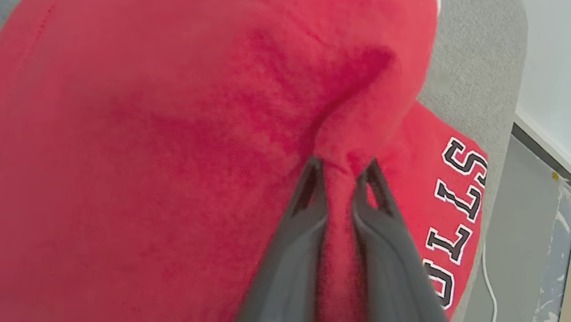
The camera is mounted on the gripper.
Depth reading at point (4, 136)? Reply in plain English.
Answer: 6.0 inches.
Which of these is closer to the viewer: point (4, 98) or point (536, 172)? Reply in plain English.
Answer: Point (4, 98) is in front.
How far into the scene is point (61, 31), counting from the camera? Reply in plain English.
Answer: About 6.1 inches.
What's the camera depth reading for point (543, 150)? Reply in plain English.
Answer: 31.4 inches from the camera.
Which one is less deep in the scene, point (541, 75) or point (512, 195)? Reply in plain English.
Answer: Point (541, 75), by the look of it.
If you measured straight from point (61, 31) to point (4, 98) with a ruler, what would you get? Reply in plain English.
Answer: About 1.3 inches apart.
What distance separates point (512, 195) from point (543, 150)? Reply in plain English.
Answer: About 5.3 inches apart.
